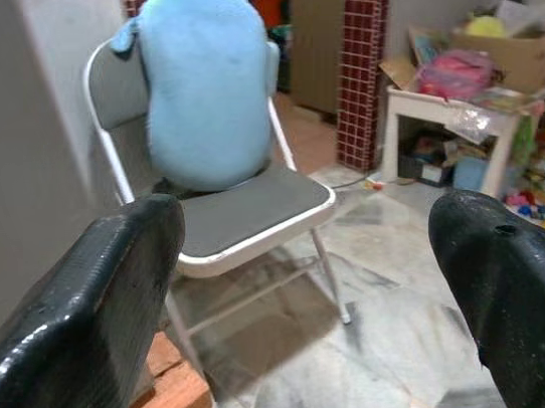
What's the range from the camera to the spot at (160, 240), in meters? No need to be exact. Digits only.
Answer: 0.09
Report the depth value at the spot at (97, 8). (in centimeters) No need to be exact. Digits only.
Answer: 87
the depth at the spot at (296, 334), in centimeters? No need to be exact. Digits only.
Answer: 109
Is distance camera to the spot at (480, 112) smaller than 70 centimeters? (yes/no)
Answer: No
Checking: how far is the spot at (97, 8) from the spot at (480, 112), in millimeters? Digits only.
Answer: 1184
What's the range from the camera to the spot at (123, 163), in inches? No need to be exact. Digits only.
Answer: 36
